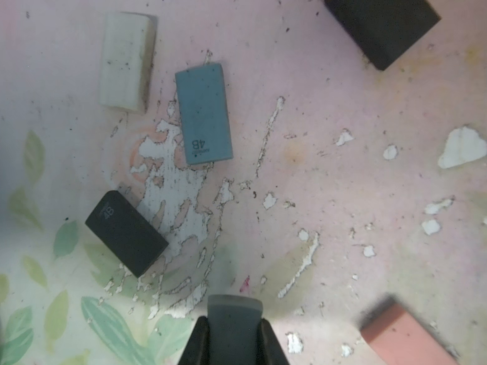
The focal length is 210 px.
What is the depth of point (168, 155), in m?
0.119
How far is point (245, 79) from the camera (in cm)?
11.0
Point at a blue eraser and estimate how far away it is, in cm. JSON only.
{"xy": [200, 82], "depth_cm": 10.4}
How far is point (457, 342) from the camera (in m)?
0.105
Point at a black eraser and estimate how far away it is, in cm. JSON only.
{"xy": [123, 230], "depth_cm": 11.7}
